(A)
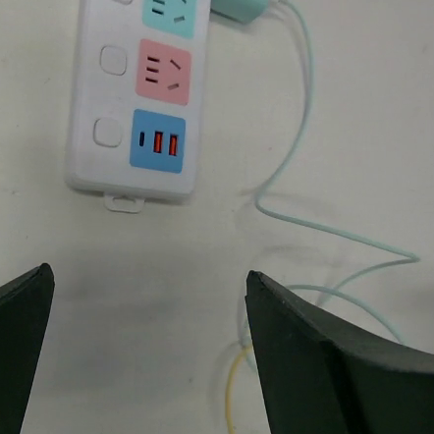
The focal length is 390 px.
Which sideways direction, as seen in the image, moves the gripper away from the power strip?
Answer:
Right.
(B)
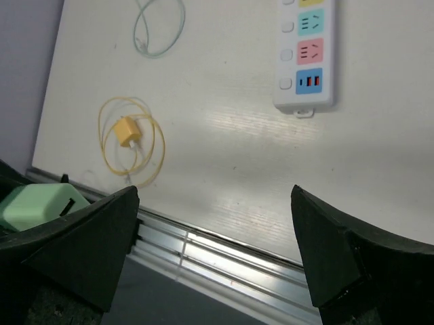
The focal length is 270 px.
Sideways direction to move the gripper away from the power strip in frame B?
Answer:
Left.
